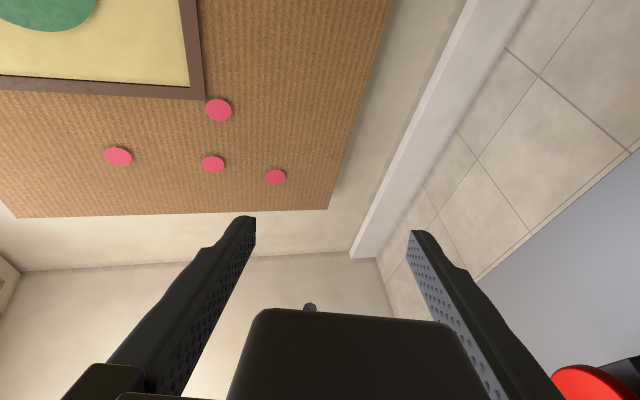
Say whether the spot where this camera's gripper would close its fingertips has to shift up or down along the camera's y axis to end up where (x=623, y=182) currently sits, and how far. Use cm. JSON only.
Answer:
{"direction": "up", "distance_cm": 4.3}

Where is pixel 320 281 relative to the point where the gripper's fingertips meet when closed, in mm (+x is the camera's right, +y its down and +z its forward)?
(-2, 727, 2702)

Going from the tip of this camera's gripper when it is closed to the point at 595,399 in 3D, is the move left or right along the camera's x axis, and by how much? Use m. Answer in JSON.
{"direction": "right", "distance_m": 0.289}

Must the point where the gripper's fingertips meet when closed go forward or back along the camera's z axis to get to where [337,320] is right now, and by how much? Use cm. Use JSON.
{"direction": "back", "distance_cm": 12.1}

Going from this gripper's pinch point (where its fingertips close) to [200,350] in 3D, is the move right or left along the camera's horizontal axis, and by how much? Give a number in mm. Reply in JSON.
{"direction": "left", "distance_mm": 43}

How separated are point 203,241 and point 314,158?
1.326m

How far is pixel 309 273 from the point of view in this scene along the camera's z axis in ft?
9.522

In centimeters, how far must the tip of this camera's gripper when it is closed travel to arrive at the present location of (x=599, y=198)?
47.8

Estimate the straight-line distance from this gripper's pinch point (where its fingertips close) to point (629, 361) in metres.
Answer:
0.412

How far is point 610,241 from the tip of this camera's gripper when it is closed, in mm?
475

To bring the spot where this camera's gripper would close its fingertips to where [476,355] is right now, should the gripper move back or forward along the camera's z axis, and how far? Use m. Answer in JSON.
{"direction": "back", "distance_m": 0.078}

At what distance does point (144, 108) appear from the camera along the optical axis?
1.425 m

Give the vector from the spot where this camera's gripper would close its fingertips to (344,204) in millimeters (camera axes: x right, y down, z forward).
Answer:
(193, 17, 2379)

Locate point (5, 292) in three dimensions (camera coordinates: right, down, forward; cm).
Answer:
(-229.7, 67.6, 228.8)

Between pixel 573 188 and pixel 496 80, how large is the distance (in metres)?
0.692

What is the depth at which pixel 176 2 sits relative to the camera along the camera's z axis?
1.129m

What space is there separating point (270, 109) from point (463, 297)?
1543mm

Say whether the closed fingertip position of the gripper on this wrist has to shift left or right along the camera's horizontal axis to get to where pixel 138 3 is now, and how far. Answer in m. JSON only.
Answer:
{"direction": "left", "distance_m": 0.650}

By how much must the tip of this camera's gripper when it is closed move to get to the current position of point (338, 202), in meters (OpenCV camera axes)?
(0.142, 0.000, 2.344)

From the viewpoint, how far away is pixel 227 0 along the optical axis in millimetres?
1161
